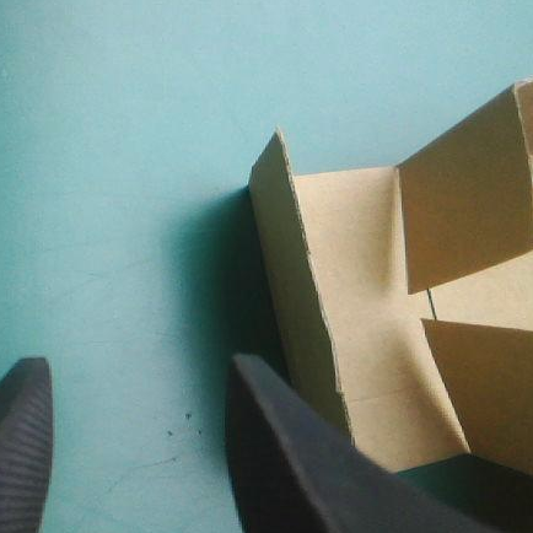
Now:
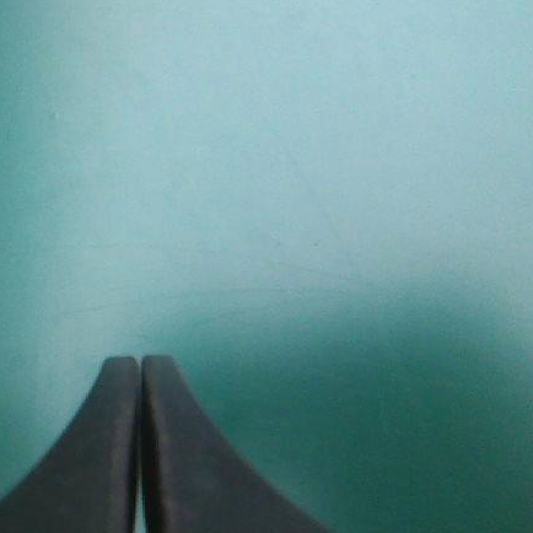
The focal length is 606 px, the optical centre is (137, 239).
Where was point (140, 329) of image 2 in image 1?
[88, 267]
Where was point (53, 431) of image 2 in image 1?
[13, 356]
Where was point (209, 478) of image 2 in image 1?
on the gripper
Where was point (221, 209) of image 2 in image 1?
[160, 158]
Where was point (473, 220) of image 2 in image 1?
[390, 160]
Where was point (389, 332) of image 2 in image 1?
hidden
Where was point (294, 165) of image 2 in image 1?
[226, 115]
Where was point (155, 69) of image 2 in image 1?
[96, 29]
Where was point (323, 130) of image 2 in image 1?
[254, 82]
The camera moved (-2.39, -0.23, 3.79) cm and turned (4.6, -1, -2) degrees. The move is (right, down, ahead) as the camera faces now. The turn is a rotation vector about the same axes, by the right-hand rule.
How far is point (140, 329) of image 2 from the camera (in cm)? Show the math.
Match in image 1: (88, 267)
Lens distortion: small
Without the rotation = (88, 267) rotated by (-4.6, 1, 2) degrees = (97, 314)
Disparity in x = 97 - 140 = -43 px
Pixels from centre = 97 - 137 = -40 px
Depth = (focal length * move right - pixels from centre * move ahead) / disparity = (606 * (-2.39) - (-40) * 3.79) / (-43) = (-1448.34 - (-151.6)) / (-43) = -1296.74 / (-43) = 30.2 cm
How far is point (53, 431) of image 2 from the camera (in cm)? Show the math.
Match in image 1: (13, 356)
Lens distortion: small
Without the rotation = (13, 356) rotated by (-4.6, 1, 2) degrees = (17, 403)
Disparity in x = 17 - 53 = -36 px
Pixels from centre = 17 - 137 = -120 px
Depth = (focal length * move right - pixels from centre * move ahead) / disparity = (606 * (-2.39) - (-120) * 3.79) / (-36) = (-1448.34 - (-454.8)) / (-36) = -993.54 / (-36) = 27.6 cm
